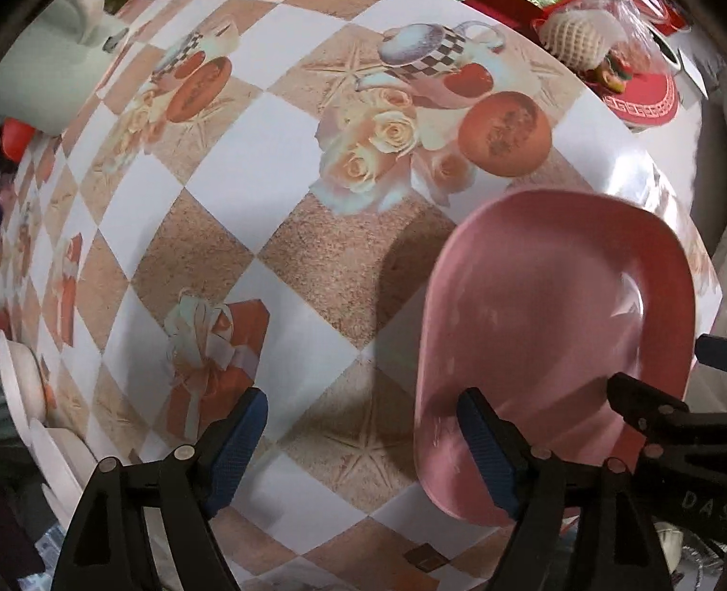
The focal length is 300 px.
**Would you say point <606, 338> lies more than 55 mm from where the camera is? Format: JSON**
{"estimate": true}

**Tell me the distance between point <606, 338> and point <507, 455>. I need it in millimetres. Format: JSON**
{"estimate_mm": 100}

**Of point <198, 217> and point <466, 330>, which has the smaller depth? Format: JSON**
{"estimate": "point <466, 330>"}

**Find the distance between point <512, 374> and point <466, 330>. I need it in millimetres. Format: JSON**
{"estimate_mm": 33}

